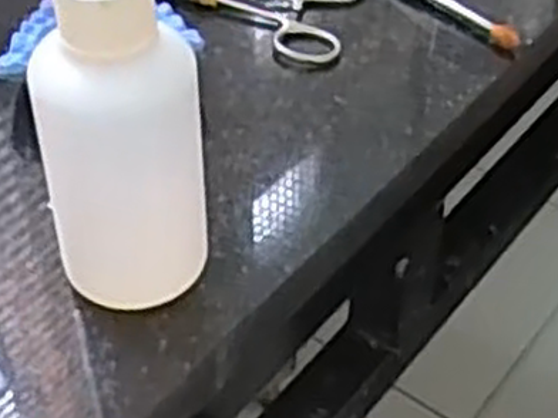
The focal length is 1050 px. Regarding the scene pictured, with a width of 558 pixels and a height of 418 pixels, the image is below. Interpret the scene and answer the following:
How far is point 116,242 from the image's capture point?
323mm

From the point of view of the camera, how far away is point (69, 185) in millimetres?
316

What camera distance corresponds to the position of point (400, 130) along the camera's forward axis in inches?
16.26

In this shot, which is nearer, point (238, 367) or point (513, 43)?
point (238, 367)

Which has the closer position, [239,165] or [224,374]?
[224,374]

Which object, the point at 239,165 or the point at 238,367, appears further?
the point at 239,165

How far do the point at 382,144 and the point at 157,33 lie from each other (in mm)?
135

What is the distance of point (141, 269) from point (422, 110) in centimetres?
15.0

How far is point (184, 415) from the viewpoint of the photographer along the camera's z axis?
0.333 metres

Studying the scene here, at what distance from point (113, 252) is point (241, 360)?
60 mm

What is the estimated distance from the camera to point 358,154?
40.2 cm

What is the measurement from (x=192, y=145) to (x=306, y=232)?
0.219ft

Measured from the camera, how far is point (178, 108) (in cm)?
31.0

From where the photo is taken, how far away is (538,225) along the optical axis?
154.9cm

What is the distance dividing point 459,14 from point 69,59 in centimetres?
23.0

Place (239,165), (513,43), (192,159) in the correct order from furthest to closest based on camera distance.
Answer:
(513,43) → (239,165) → (192,159)

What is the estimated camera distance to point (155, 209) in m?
0.320

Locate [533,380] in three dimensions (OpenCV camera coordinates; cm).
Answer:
(31.7, 21.4, 129.6)

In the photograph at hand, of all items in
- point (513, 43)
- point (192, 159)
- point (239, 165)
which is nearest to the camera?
point (192, 159)

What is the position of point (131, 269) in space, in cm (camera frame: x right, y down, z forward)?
(-4.5, 1.9, 32.8)

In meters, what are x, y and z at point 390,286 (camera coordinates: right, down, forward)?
(0.051, 0.035, 0.477)

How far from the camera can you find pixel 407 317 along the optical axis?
0.500 meters

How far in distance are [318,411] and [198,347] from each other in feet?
0.513
